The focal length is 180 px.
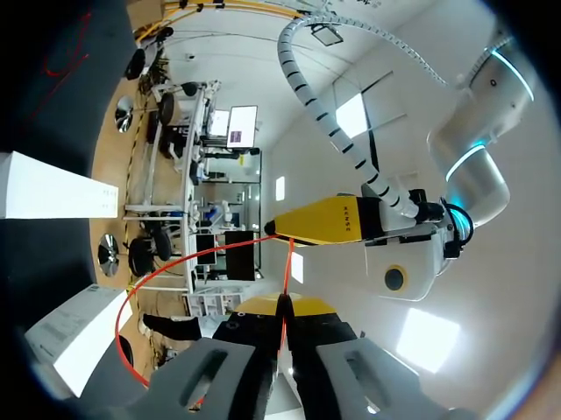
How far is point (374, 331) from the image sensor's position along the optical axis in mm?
1656

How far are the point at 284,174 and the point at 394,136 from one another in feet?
11.114

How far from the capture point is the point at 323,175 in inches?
116.43

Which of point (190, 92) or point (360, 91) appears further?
point (360, 91)

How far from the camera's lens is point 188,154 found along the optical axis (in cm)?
157.2

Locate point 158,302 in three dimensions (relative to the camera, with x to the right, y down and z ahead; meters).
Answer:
(-1.916, 1.338, 2.067)

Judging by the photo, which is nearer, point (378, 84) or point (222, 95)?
point (378, 84)

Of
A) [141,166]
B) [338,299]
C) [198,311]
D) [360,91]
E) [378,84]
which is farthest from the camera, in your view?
[198,311]

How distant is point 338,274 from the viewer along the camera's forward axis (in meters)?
2.473

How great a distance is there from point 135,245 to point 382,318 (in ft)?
8.155

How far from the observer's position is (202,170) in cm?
177.6

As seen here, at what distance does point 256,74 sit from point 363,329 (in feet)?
12.880

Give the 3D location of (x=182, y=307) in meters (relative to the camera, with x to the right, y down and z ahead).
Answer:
(-2.395, 2.196, 3.437)

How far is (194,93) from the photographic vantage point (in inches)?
52.16

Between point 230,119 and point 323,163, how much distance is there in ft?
5.330

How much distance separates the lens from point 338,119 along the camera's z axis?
242.1 centimetres

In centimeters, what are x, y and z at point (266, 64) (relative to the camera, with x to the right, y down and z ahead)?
(-26.5, -217.1, 202.4)

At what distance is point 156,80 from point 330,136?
2.637 meters

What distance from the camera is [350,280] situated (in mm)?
2218

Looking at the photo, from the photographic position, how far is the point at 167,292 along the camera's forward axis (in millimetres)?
2602

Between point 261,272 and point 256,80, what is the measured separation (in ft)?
17.812

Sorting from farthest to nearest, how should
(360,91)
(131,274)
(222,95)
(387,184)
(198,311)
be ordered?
(198,311)
(222,95)
(360,91)
(131,274)
(387,184)

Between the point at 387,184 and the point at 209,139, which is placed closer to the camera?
the point at 387,184
